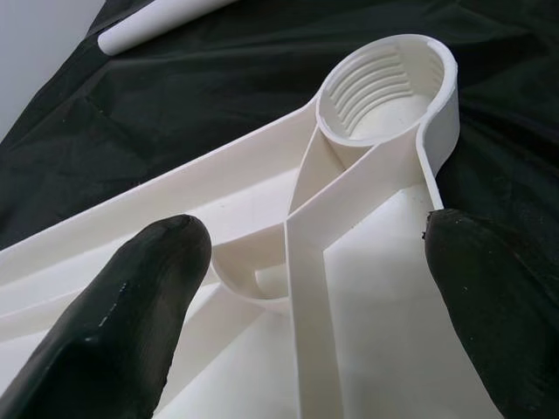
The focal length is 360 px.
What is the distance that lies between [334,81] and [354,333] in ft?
0.359

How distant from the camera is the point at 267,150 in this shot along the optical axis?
0.634 ft

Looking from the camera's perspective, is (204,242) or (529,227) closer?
(204,242)

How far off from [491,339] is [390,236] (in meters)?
0.079

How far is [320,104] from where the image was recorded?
0.158 metres

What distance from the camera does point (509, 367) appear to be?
66 millimetres

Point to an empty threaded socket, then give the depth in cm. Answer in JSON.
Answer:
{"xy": [383, 87], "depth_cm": 16.4}

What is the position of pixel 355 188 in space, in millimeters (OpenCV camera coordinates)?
(30, -9, 144)

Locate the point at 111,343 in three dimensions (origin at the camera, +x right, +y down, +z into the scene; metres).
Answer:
(-0.028, 0.022, 0.057)

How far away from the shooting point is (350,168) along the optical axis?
0.451 feet

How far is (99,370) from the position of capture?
56 millimetres

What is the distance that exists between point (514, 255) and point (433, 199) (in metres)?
0.049

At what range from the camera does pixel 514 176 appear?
0.466ft

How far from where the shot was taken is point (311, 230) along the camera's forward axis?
0.499 feet

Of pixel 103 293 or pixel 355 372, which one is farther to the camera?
pixel 355 372

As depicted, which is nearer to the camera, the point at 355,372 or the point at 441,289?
the point at 441,289

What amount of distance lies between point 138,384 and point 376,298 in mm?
99

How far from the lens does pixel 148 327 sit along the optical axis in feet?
0.217
